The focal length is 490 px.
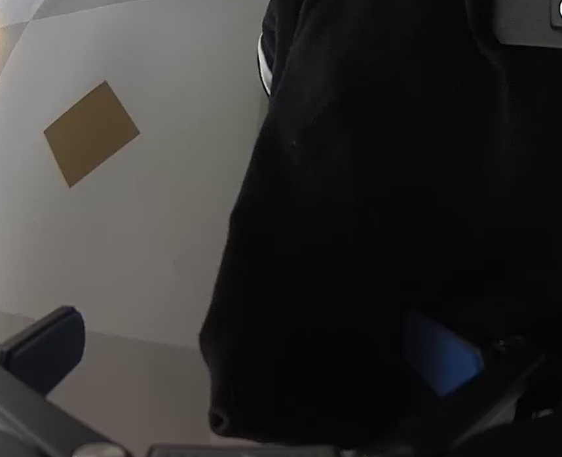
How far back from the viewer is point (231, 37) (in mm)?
238

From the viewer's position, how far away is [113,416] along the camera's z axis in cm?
17.5

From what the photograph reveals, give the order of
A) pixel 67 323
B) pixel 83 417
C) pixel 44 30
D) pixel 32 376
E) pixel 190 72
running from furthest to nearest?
pixel 44 30 > pixel 190 72 > pixel 83 417 > pixel 67 323 > pixel 32 376

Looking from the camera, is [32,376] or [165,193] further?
[165,193]

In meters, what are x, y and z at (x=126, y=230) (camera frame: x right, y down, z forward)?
(-0.067, 0.001, 0.204)

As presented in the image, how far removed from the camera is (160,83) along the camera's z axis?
233mm

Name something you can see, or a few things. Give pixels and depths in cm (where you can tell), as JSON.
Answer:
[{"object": "checked grey-and-white tablecloth", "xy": [102, 41], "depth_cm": 25.1}, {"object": "black garment", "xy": [430, 74]}]

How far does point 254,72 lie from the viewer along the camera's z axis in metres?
0.229

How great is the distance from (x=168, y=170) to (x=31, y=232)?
0.240 ft

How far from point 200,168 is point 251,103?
0.130ft

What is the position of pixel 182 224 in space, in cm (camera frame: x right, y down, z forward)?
(-4.2, -0.1, 20.4)

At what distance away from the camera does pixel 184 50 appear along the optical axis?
0.785 ft

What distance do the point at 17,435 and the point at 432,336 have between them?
100 millimetres

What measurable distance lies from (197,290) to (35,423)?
0.126m

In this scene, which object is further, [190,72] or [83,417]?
[190,72]

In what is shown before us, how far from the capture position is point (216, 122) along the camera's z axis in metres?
0.221

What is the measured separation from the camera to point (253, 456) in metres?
0.063

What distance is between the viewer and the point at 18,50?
26.5cm
